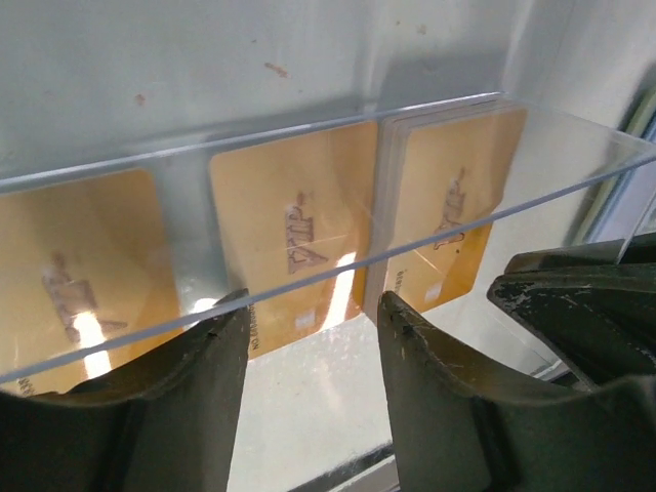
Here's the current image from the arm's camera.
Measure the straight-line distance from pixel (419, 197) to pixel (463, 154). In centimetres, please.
2.3 centimetres
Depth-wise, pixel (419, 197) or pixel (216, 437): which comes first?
Pixel (216, 437)
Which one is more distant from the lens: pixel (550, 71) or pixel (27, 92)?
Pixel (550, 71)
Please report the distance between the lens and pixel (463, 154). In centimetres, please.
16.0 centimetres
